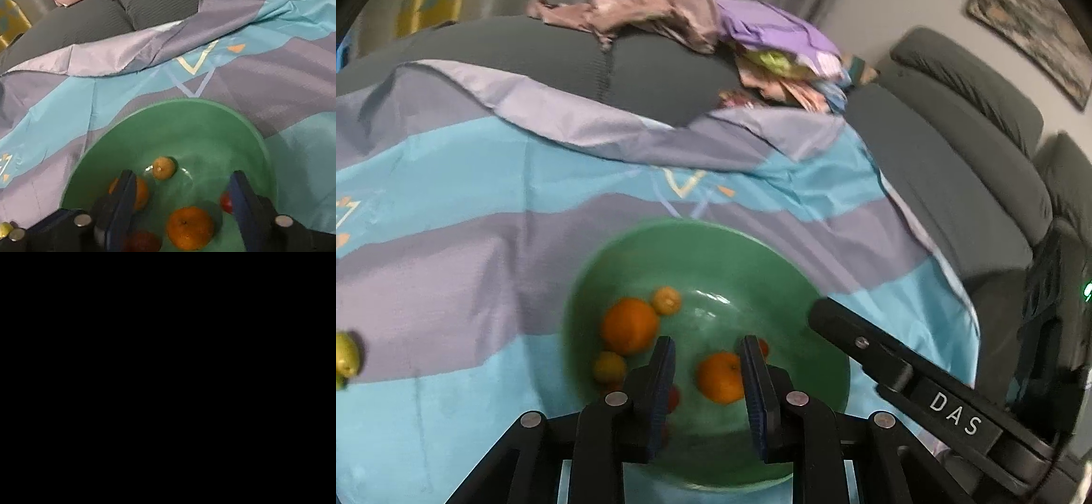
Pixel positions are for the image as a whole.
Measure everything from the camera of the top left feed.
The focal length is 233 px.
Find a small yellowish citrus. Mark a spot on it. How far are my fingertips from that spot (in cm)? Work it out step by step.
Where the fingertips would meet: pixel (186, 181), depth ~ 12.9 cm
Small yellowish citrus: pixel (165, 168), depth ~ 25.9 cm
Ahead = object depth - fingertip depth = 25.9 - 12.9 = 13.0 cm
Right of the fingertips ~ -2.3 cm
Down from the fingertips ~ 2.1 cm
Straight-line distance = sqrt(ahead**2 + right**2 + down**2) = sqrt(13.0**2 + (-2.3)**2 + 2.1**2) = 13.4 cm
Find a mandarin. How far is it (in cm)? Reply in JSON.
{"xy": [190, 228], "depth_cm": 18.2}
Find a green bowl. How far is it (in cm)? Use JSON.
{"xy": [169, 107], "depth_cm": 24.1}
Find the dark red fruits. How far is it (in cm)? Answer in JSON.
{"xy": [142, 245], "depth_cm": 20.3}
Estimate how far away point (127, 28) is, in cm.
55.2
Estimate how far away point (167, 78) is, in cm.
39.3
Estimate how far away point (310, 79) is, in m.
0.286
